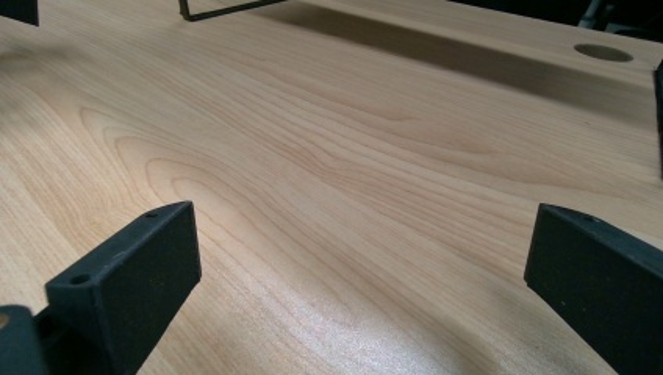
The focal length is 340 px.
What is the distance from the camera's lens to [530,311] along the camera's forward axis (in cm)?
17.1

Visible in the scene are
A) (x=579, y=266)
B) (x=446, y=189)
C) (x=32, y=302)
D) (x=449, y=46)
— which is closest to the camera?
(x=579, y=266)

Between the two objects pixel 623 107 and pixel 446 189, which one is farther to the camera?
pixel 623 107

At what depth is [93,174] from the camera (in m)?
0.23

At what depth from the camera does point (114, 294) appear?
6.1 centimetres

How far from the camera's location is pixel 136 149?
0.849ft

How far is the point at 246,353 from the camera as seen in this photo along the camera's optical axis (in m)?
0.15

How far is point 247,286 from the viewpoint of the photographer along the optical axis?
17.4cm

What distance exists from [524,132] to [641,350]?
27.9 centimetres

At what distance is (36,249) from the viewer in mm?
185

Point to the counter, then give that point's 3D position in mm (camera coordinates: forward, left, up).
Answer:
[602, 52], at (498, -401, 199)

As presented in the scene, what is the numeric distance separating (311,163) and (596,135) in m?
0.27

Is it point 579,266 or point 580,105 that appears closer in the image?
point 579,266

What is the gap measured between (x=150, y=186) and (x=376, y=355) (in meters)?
0.18

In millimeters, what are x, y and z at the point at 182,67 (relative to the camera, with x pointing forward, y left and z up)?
(376, 165, 133)

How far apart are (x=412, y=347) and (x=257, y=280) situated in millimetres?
83

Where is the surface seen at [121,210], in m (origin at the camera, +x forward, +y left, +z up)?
(0.210, 0.130, -0.014)

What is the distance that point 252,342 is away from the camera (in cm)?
15.3
